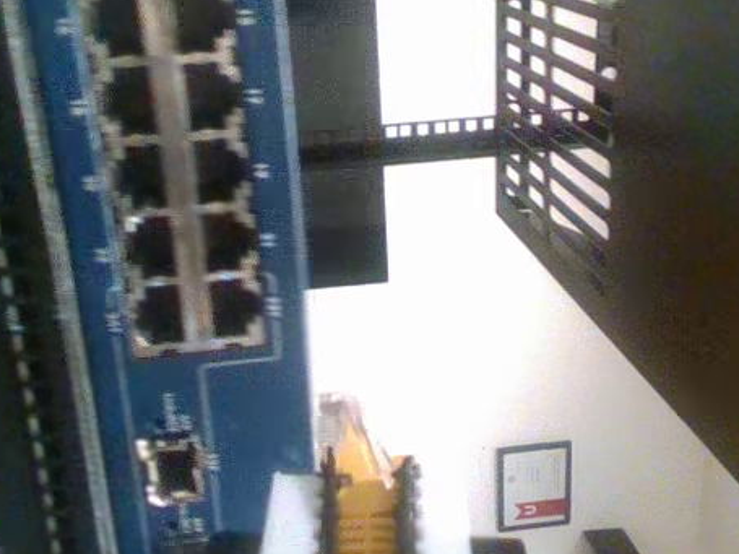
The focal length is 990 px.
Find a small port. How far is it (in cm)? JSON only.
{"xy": [205, 17], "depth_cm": 17.9}
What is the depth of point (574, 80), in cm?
49.7
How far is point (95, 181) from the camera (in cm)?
18.5
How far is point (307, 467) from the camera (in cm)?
21.4
